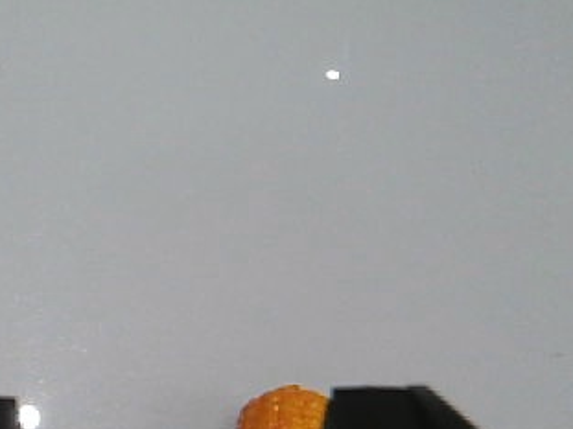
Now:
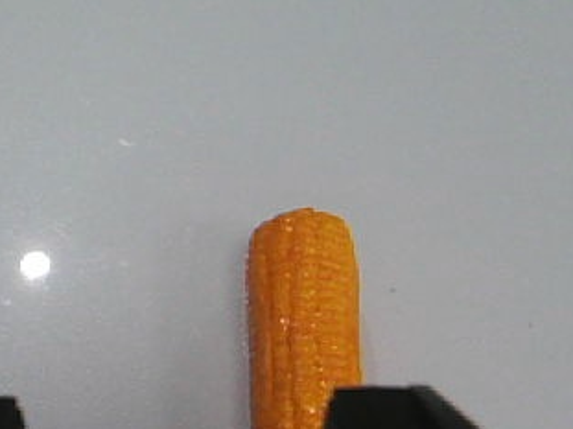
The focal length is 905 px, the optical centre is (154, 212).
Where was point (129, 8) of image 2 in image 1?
[122, 188]
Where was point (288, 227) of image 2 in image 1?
[275, 405]
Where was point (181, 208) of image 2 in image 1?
[171, 384]
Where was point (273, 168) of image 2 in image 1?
[260, 343]
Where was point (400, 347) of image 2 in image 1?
out of view
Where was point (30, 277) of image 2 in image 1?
out of view
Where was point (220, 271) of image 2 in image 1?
out of view
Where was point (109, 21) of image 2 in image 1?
[102, 200]
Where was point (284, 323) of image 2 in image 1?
out of view
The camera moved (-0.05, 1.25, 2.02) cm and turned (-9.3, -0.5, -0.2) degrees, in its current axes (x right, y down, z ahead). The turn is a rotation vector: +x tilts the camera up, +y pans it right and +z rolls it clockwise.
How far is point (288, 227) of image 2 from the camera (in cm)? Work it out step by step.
In image 1: (275, 405)
Lens distortion: small
Without the rotation = (275, 405) rotated by (9.3, 0.5, 0.2) degrees = (280, 256)
Parallax in y = 256 - 227 = 29 px
Pixels from centre = 256 - 212 = 44 px
Depth = (focal length * move down - pixels from centre * move ahead) / parallax = (905 * 1.25 - 44 * 2.02) / 29 = (1131.25 - 88.88) / 29 = 1042.37 / 29 = 35.9 cm
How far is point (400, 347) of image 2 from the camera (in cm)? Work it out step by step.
In image 1: out of view, so can't triangulate
Depth by eye ≈ 37.2 cm
